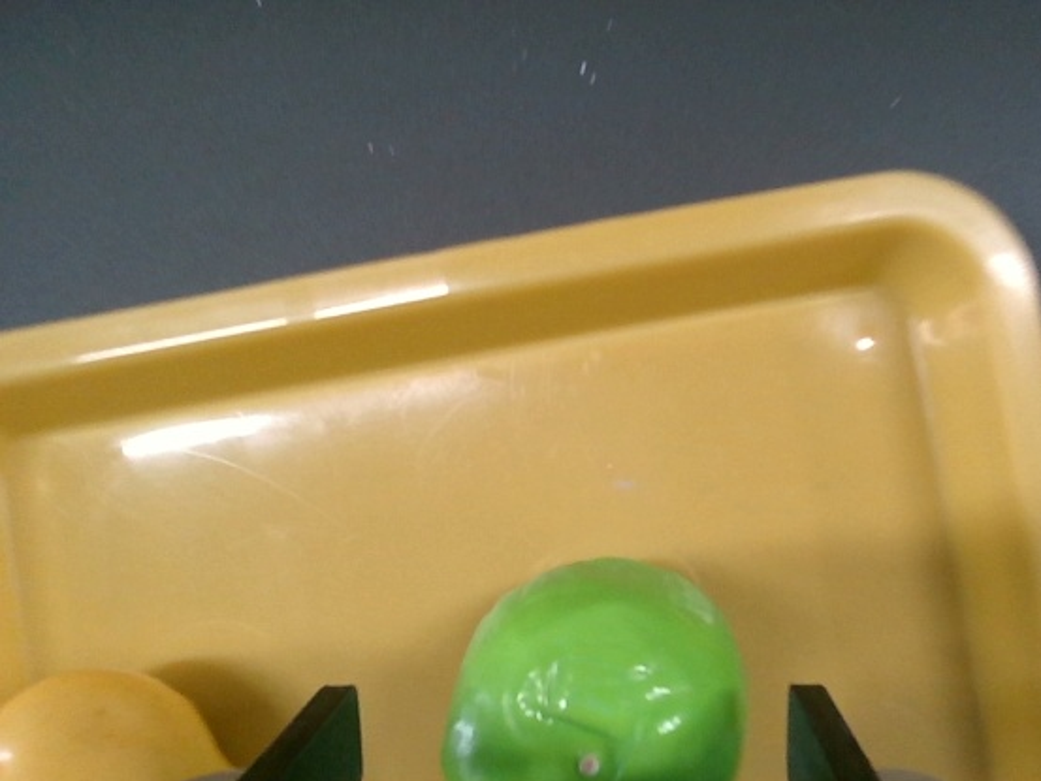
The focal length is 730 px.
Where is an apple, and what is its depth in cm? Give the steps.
Location: (597, 727)
Endpoints: (457, 689), (740, 759)
Span in pixels = √((740 − 457)² + (759 − 689)²) = 292 px
Physical span ≈ 6.3 cm
Distance from the camera = focal length × physical span / span in pixels = 730 × 6.3 / 292 = 15.8 cm
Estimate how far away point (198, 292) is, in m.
0.217
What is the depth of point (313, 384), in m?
0.213
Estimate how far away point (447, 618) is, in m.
0.212
